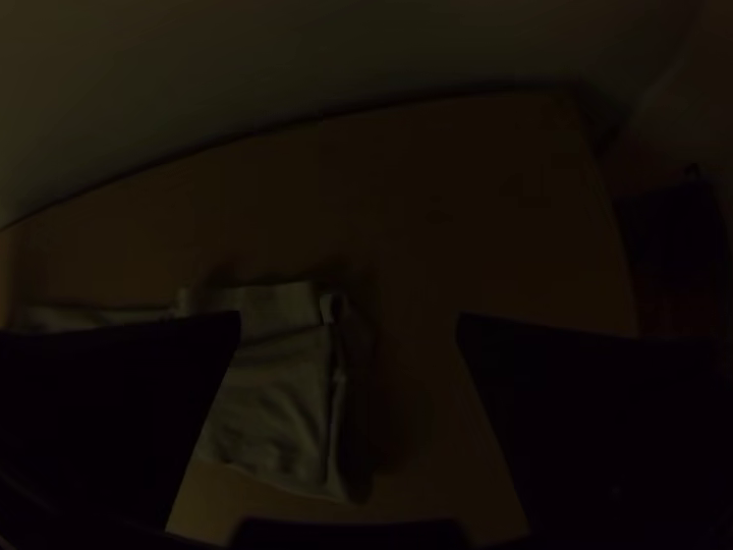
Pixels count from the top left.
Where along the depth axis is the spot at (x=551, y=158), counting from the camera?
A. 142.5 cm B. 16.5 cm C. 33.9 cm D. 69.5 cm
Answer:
C.
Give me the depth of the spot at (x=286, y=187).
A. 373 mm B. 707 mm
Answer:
A.
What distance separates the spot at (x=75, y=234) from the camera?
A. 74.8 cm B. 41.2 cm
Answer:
B.
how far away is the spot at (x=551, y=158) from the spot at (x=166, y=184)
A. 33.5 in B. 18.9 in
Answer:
B.
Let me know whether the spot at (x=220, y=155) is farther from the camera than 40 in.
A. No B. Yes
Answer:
A.
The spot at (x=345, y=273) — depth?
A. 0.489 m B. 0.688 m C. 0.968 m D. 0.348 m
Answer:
D.
